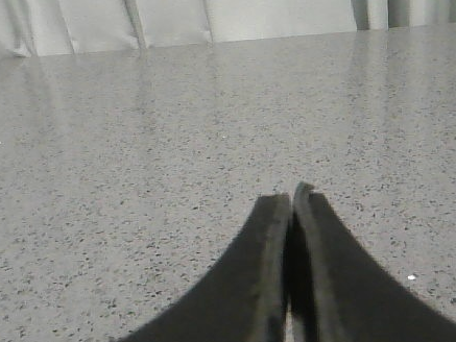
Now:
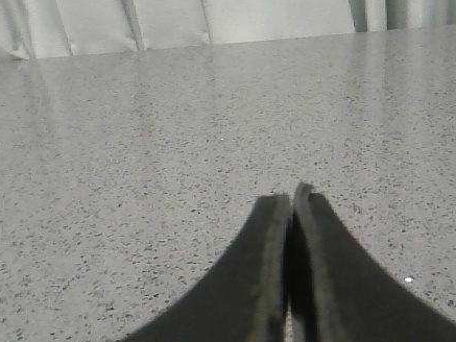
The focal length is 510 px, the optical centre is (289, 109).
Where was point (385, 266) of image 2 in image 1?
[387, 264]
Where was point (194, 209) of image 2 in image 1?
[196, 206]
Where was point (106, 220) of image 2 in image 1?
[109, 217]
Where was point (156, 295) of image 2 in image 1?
[158, 292]
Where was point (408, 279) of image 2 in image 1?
[411, 277]
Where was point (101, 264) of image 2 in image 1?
[104, 261]
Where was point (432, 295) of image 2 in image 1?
[435, 293]
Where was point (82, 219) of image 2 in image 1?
[85, 216]
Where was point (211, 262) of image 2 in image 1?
[213, 259]
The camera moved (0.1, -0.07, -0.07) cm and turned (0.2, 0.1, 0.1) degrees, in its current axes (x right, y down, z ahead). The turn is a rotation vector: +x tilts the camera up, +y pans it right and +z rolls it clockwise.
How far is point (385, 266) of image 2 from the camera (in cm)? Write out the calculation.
In image 1: (387, 264)
Lens distortion: small
With the camera's turn undone = (387, 264) rotated by (-0.2, -0.1, -0.1) degrees = (386, 266)
Shift in x = 386 - 385 = 1 px, too small to triangulate
Depth ≈ 24.3 cm
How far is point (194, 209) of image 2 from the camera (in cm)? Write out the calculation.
In image 1: (196, 206)
Lens distortion: small
With the camera's turn undone = (196, 206) rotated by (-0.2, -0.1, -0.1) degrees = (195, 208)
Shift in x = 195 - 194 = 1 px, too small to triangulate
Depth ≈ 30.3 cm
